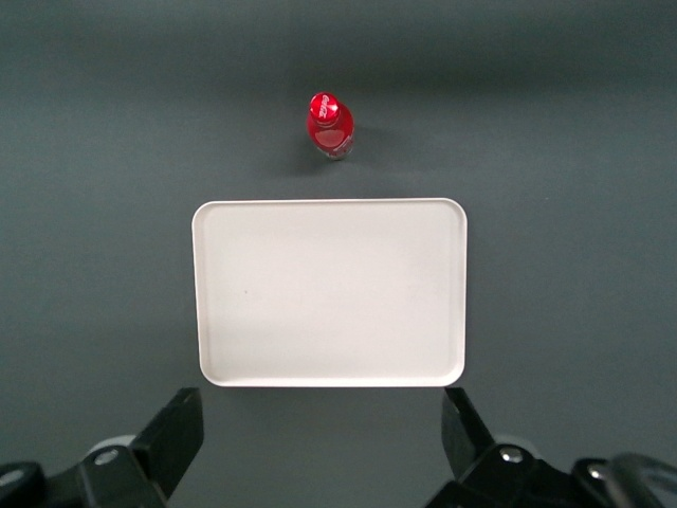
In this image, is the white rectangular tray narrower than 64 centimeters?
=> yep
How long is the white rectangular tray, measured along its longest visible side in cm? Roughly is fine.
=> 38 centimeters
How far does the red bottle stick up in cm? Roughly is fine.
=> 14 centimeters
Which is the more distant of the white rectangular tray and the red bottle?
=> the white rectangular tray
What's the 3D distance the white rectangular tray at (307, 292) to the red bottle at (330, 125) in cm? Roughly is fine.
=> 25 centimeters
